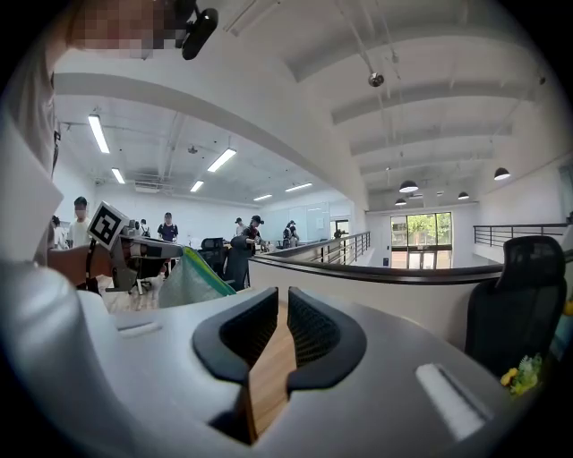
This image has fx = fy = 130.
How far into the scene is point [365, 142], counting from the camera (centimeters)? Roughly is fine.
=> Roughly 329 centimeters.
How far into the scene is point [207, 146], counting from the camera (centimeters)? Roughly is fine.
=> Roughly 303 centimeters.
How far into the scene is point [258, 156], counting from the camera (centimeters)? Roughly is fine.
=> Roughly 385 centimeters.
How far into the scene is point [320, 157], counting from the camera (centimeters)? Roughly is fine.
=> Roughly 201 centimeters.
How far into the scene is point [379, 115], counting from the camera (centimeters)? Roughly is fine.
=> Roughly 222 centimeters.
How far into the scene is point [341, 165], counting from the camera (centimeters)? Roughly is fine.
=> Roughly 293 centimeters.
